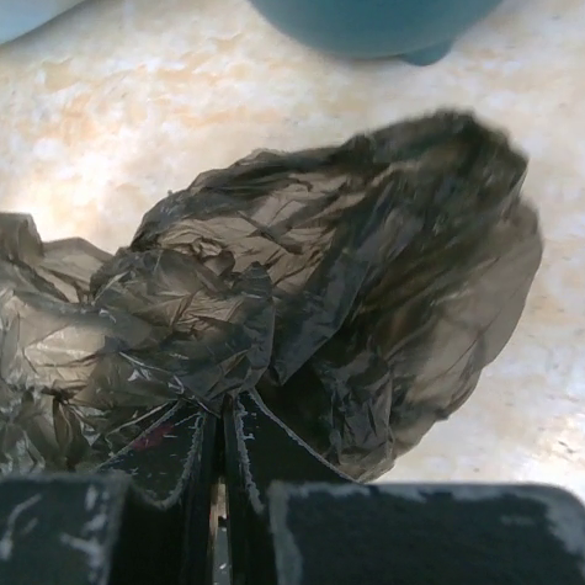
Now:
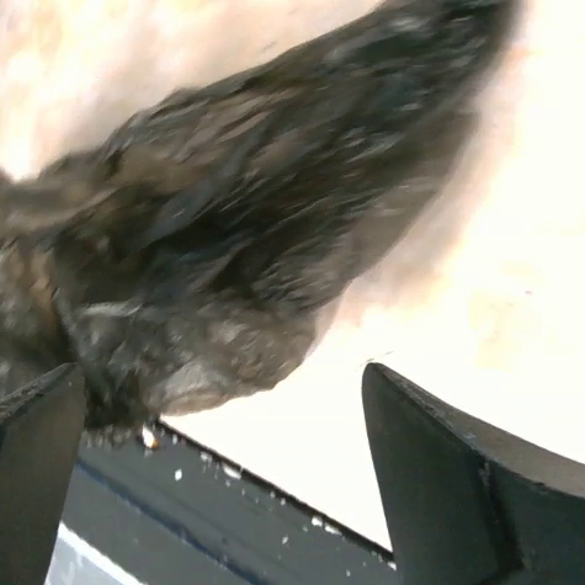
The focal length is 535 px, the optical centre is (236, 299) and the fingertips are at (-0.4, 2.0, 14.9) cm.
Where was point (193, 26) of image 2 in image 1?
[194, 137]
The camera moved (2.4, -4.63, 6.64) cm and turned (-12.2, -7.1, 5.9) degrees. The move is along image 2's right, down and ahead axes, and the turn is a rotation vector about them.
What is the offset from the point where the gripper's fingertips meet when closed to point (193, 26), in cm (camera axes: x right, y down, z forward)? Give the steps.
Match in image 1: (194, 137)
Lens distortion: small
Corrected for the turn = (194, 137) rotated by (12.2, 7.1, -5.9) degrees = (236, 5)
Shift in x = 236 − 193 = 43 px
Pixels from centre = 236 − 236 = 0 px
Depth = (focal length × move right − pixels from centre × move ahead) / shift = (535 × 2.4 − 0 × 6.64) / 43 = (1284 − 0) / 43 = 1284 / 43 = 29.9 cm
Right of the camera = (x − centre x) × depth / focal length = (193 − 236) × 29.9 / 535 = -2.4 cm
Down from the camera = (y − centre y) × depth / focal length = (26 − 299) × 29.9 / 535 = -15.3 cm
From the fingertips = (right, down, depth) − fingertips = (-2.4, -15.3, 29.9) − (-0.4, 2.0, 14.9) = (-2.0, -17.3, 15.0) cm
Between the fingers? no
